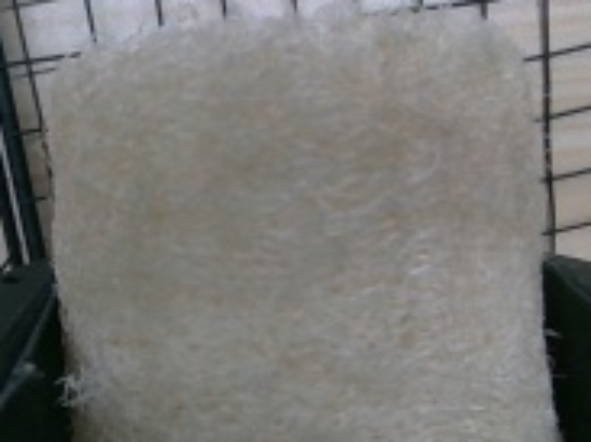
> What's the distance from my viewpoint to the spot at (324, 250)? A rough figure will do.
About 7 cm from the camera.
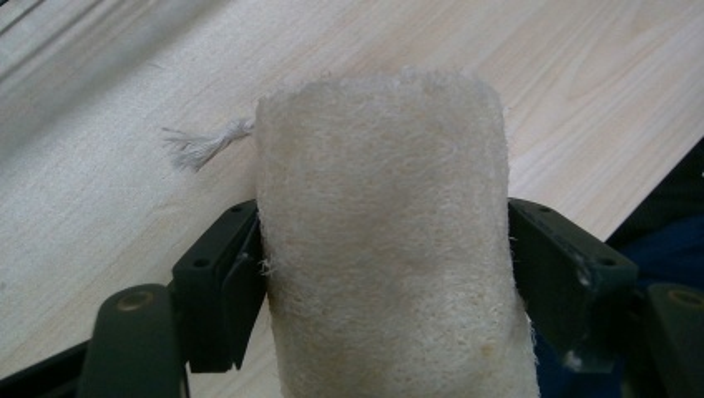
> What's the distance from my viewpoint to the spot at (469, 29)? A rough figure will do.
About 13 cm from the camera.
